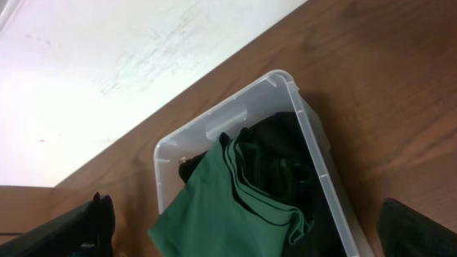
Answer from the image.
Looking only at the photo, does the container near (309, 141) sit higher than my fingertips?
yep
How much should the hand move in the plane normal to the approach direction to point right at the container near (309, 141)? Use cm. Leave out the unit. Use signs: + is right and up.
7.4, -8.2
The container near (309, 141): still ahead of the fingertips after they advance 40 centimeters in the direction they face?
nope
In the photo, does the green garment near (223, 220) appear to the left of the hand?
yep
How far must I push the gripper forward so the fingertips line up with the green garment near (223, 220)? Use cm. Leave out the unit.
18.9
